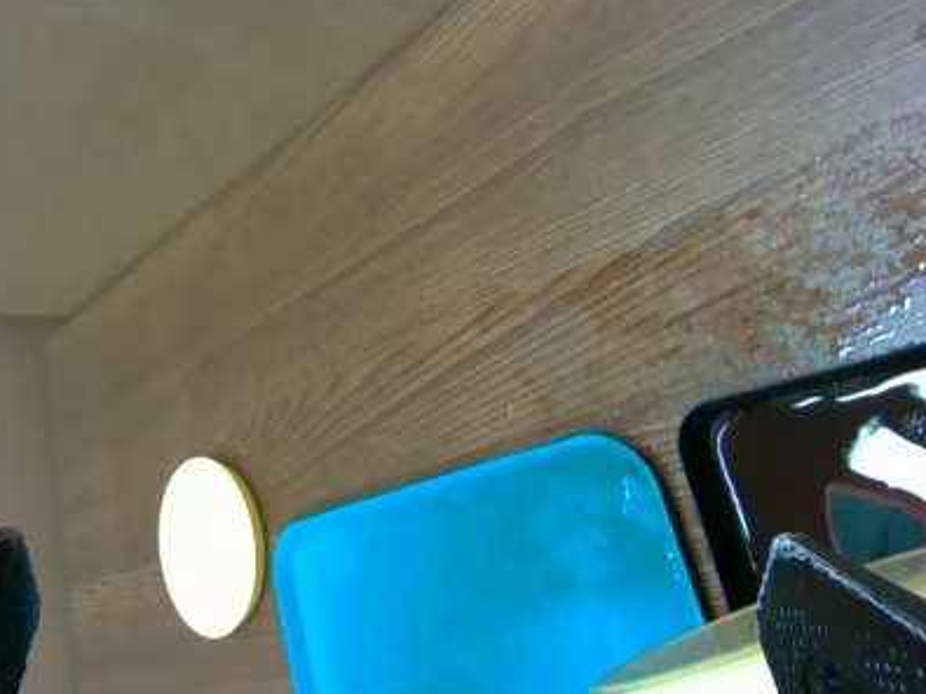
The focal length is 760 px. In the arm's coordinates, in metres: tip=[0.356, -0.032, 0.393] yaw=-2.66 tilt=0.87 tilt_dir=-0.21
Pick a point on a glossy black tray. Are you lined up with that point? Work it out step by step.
Glossy black tray: pixel (835, 463)
Where the gripper would land if lowered vertically: (923, 413)
Offset right in the picture: about -0.041 m
Offset up in the picture: about -0.029 m
Picture right, in the arm's axes = (cos(yaw), sin(yaw)) = (cos(-2.66), sin(-2.66)) = (-0.886, -0.463)
Picture up, in the arm's axes = (-sin(yaw), cos(yaw)) = (0.463, -0.886)
Move = offset right * picture right + offset up * picture up = -0.041 * (-0.886, -0.463) + (-0.029) * (0.463, -0.886) = (0.023, 0.045) m
Goal = tip + move = (0.356, -0.032) + (0.023, 0.045) = (0.379, 0.013) m
Distance to move = sqrt(0.023^2 + 0.045^2) = 0.051 m
Lined up (within 0.02 m)? 0.051 >= 0.02, so no
